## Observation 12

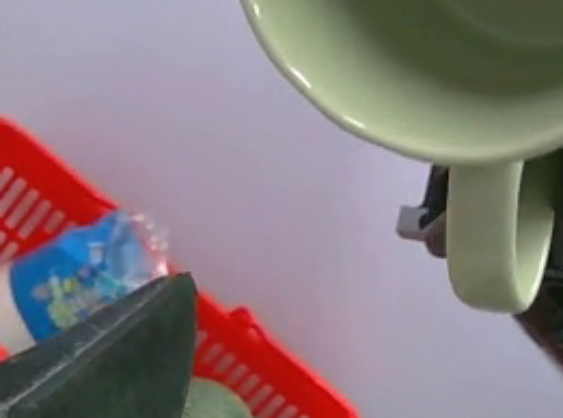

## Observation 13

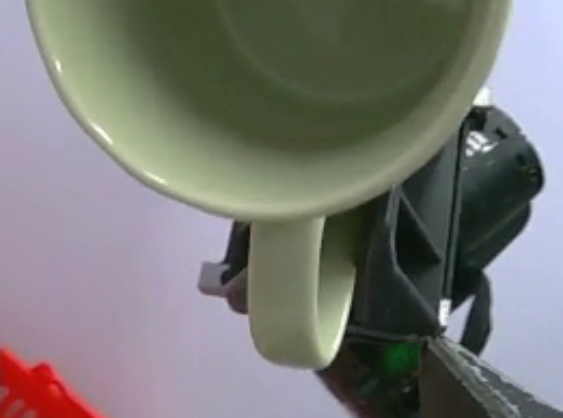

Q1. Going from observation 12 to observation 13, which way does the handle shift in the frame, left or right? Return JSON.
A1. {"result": "left"}

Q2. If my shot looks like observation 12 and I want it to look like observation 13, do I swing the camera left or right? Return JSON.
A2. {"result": "right"}

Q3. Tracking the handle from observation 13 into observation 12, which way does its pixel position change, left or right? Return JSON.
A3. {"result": "right"}

